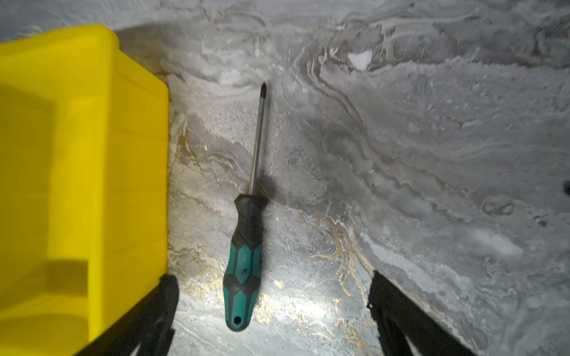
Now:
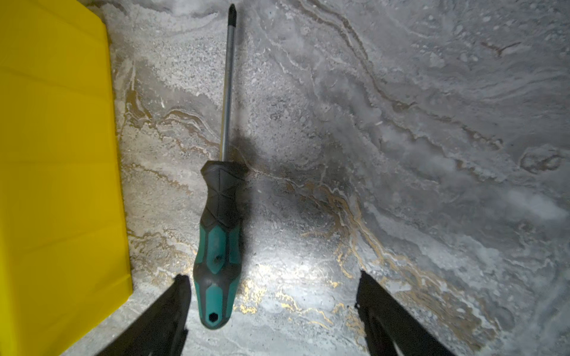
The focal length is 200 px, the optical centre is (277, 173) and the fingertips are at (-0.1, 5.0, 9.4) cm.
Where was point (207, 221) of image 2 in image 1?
[238, 240]
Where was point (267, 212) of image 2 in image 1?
[283, 236]
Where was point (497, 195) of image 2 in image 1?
[466, 233]
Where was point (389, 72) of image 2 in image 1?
[379, 134]
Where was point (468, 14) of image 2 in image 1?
[435, 96]
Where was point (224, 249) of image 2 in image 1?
[249, 263]
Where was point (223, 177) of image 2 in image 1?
[251, 207]
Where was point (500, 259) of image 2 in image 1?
[472, 286]
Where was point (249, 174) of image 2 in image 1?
[270, 205]
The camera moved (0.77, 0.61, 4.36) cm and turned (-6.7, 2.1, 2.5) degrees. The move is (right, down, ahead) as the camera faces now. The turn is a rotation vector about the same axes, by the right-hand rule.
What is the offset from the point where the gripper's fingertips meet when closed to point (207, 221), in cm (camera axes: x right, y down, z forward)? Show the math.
In image 1: (238, 240)
Lens distortion: small
With the camera's turn undone = (238, 240) rotated by (6.7, -2.1, -2.5) degrees = (234, 217)
Disparity in x = 234 - 207 = 27 px
Pixels from centre = 234 - 277 = -43 px
Depth = (focal length * move right - pixels from centre * move ahead) / disparity = (200 * 0.77 - (-43) * 4.36) / 27 = (154 - (-187.48)) / 27 = 341.48 / 27 = 12.6 cm
Right of the camera ≈ -4.4 cm
Down from the camera ≈ 2.8 cm
Offset = (right, down, depth) - fingertips = (-4.4, 2.8, 12.6) - (-0.1, 5.0, 9.4) = (-4.3, -2.2, 3.2) cm
Would closing now pinch that exact spot? no
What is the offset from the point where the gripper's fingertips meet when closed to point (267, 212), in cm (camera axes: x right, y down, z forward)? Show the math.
In image 1: (283, 236)
Lens distortion: small, but non-square pixels can throw off triangulation
Estimated depth ≈ 15.2 cm
Right of the camera ≈ -0.7 cm
Down from the camera ≈ 2.8 cm
Offset = (right, down, depth) - fingertips = (-0.7, 2.8, 15.2) - (-0.1, 5.0, 9.4) = (-0.6, -2.2, 5.8) cm
Would closing now pinch that exact spot? no
